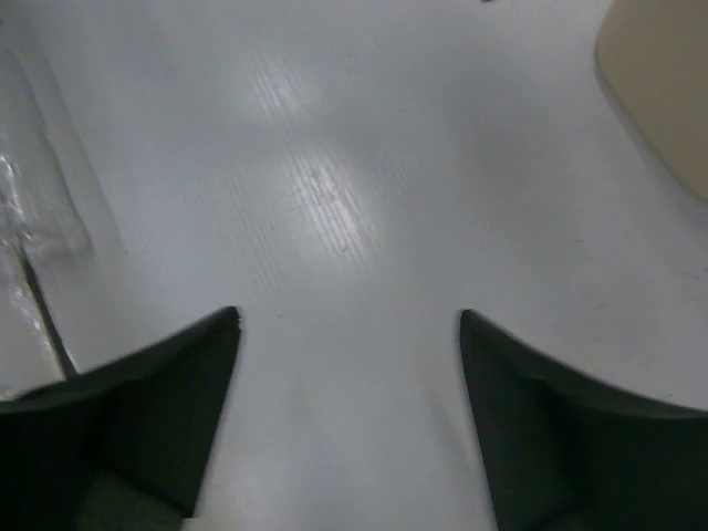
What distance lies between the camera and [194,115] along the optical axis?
1.019 feet

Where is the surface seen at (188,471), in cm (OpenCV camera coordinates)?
(-4.3, 5.2, 10.6)

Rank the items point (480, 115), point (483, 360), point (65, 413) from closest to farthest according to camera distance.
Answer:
1. point (65, 413)
2. point (483, 360)
3. point (480, 115)

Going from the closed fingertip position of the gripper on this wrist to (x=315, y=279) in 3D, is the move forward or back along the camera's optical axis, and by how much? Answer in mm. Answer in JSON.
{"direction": "forward", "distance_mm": 145}

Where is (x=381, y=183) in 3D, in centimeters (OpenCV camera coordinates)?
(1.2, -5.5, 30.4)

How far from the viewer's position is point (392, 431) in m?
0.281

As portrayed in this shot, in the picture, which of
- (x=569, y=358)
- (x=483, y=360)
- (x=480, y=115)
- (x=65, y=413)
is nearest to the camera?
(x=65, y=413)

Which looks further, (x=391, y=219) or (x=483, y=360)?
(x=391, y=219)

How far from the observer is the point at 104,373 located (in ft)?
0.289

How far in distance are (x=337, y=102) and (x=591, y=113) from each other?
184 mm

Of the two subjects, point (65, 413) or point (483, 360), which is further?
point (483, 360)

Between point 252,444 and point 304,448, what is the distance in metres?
0.034

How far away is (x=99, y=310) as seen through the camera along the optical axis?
29.1cm

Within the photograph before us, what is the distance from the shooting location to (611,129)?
12.21 inches

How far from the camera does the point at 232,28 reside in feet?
1.052

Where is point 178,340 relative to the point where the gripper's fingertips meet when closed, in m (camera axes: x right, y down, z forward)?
(-0.041, 0.001, -0.040)

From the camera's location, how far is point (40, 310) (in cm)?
28.9

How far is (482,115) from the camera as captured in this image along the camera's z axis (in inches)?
12.27

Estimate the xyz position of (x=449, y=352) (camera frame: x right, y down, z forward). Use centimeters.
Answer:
(5.7, 6.0, 28.8)

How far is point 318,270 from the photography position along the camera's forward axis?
0.295m

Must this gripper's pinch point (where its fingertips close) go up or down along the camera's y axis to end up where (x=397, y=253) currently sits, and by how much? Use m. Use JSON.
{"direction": "up", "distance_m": 0.025}

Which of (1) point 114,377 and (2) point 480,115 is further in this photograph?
(2) point 480,115

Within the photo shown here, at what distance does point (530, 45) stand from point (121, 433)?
1.154 feet

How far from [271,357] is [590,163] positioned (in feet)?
0.853

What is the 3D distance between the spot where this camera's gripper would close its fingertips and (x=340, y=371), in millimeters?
147

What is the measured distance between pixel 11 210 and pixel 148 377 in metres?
0.298

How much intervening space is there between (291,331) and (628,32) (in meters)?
0.288
